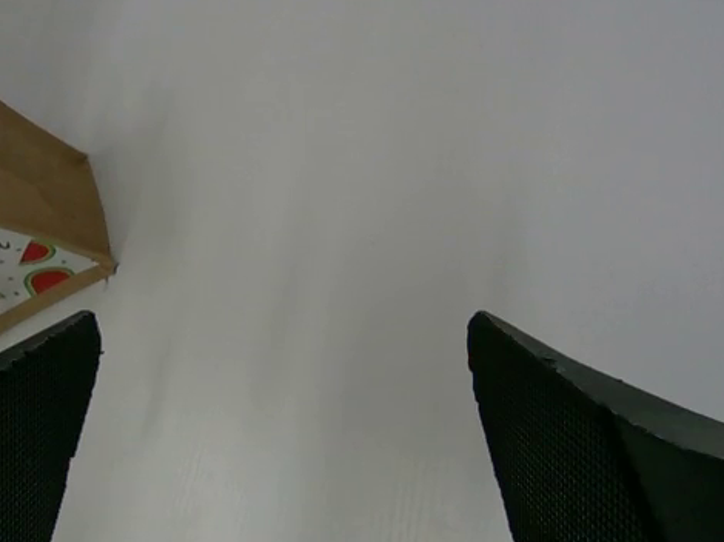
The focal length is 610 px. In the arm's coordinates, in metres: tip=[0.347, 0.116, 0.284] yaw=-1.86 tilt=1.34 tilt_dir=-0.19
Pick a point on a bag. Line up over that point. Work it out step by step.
Bag: at (20, 239)
Where the gripper would land: (440, 447)
Gap right in the picture ≈ -0.283 m
Gap up in the picture ≈ 0.148 m
Picture right, in the arm's axes = (cos(yaw), sin(yaw)) = (cos(-1.86), sin(-1.86)) = (-0.285, -0.958)
Picture up, in the arm's axes = (-sin(yaw), cos(yaw)) = (0.958, -0.285)
Move = gap right · picture right + gap up · picture up = -0.283 · (-0.285, -0.958) + 0.148 · (0.958, -0.285) = (0.222, 0.229) m
Target = tip + move = (0.347, 0.116) + (0.222, 0.229) = (0.569, 0.345) m
Distance to move = √(0.222² + 0.229²) = 0.319 m
Lined up before the move (within 0.02 m)? 0.319 ≥ 0.02, so no
